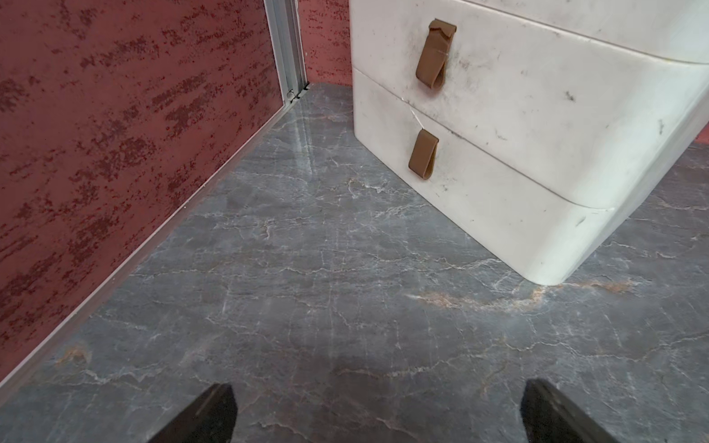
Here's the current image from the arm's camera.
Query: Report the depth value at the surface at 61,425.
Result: Roughly 7.1 inches from the viewpoint.
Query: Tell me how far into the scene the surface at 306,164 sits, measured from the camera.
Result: It's roughly 13.1 inches from the lens.
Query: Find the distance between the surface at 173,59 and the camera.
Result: I'd say 12.5 inches.
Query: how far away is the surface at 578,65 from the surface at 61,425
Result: Around 12.8 inches.
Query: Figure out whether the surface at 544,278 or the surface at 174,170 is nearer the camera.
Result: The surface at 544,278, it seems.
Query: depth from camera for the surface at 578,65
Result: Approximately 5.6 inches.
